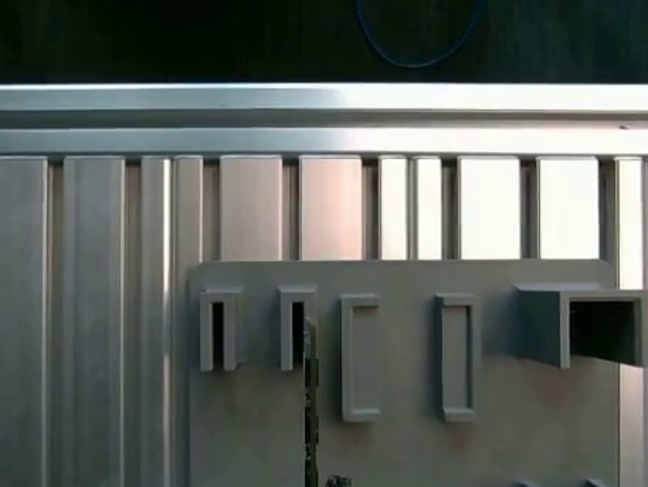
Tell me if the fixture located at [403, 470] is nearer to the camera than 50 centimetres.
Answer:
yes
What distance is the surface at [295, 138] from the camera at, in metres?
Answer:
I'd say 0.282 metres.
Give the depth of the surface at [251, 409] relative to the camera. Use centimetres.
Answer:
26.7 centimetres, roughly.
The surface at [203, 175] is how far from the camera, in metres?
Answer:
0.280 metres, roughly.
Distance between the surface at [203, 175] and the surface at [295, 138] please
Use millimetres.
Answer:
About 49 millimetres apart.
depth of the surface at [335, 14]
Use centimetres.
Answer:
110.3 centimetres or so.
